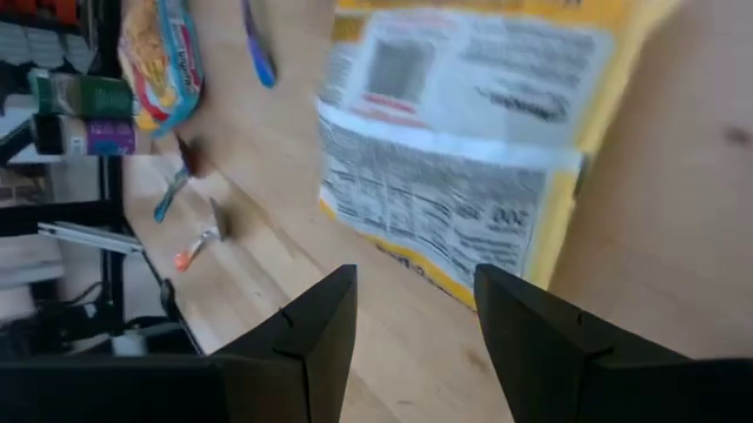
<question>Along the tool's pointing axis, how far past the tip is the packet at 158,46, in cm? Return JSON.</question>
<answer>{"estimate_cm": 26.9}</answer>
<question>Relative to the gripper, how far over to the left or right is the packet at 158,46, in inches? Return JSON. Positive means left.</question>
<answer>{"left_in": 8.2}</answer>
